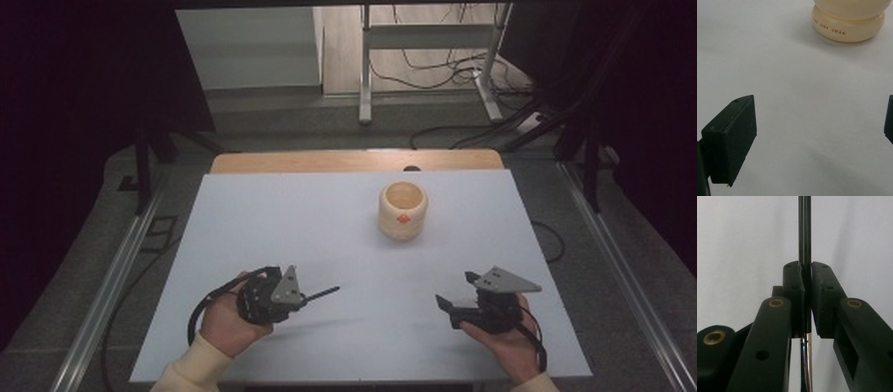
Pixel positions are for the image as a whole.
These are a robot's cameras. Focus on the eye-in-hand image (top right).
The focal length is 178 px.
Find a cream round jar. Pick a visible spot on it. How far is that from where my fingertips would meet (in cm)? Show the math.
Where the fingertips would meet: at (817, 108), depth ~ 11.2 cm
Cream round jar: at (850, 20), depth ~ 21.9 cm
Forward = object depth - fingertip depth = 21.9 - 11.2 = 10.7 cm
Right of the fingertips ~ 5.0 cm
Down from the fingertips ~ -10.2 cm
Straight-line distance = sqrt(forward**2 + right**2 + down**2) = sqrt(10.7**2 + 5.0**2 + (-10.2)**2) = 15.6 cm
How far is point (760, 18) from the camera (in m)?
0.29
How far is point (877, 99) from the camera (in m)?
0.19
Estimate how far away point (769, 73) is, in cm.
21.4
